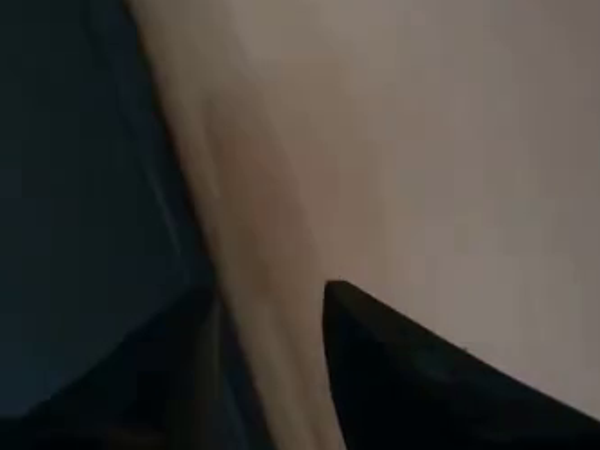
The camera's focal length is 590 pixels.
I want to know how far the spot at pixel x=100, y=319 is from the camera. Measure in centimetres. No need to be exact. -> 20 cm.
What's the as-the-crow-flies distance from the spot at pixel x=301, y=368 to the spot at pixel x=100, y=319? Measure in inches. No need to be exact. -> 3 in.
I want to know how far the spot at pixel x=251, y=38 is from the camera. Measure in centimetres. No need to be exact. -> 16 cm.
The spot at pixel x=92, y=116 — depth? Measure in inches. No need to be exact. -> 7 in.
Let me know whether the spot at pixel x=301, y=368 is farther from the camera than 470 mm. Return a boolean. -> False
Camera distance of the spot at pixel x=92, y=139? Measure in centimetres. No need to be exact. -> 18 cm.
